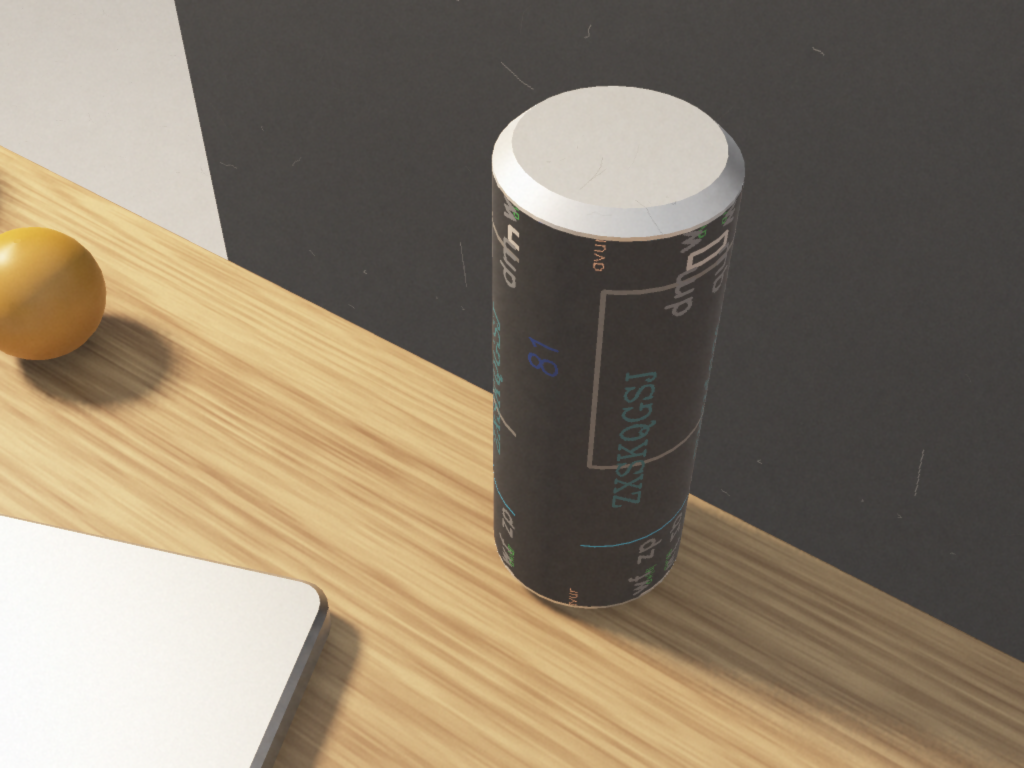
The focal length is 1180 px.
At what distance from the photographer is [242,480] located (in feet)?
1.17

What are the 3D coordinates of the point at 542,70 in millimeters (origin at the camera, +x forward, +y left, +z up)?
(733, -19, 194)

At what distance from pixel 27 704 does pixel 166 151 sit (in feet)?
5.62

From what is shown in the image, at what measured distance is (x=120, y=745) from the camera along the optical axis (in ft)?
0.92

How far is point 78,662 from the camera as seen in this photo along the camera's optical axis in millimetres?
297

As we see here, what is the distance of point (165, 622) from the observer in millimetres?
306

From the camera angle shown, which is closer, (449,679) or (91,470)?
(449,679)

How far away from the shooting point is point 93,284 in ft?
1.24

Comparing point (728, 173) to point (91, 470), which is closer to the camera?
point (728, 173)

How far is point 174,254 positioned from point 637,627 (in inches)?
8.78

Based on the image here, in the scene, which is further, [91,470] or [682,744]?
[91,470]

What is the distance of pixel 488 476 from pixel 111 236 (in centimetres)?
18.2

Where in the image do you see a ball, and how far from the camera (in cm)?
(47, 293), 36.4 cm

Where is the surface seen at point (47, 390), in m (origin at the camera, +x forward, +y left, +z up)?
(0.381, 0.150, -0.002)

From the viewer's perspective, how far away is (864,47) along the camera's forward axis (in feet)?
1.97

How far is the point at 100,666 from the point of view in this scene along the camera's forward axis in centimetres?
29.6

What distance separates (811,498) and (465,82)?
368 millimetres

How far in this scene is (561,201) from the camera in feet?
0.76
